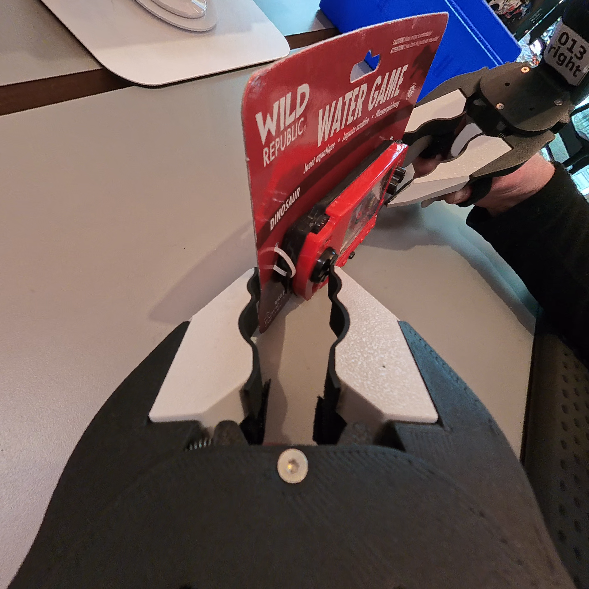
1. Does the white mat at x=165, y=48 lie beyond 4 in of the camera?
Yes.
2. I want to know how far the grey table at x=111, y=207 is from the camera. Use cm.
Roughly 16.5 cm.
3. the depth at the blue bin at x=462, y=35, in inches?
Roughly 12.1 in.
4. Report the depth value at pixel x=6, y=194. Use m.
Roughly 0.143 m.
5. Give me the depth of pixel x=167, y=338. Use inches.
Roughly 3.3 in.
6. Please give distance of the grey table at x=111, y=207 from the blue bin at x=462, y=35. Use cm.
Roughly 44.7 cm.
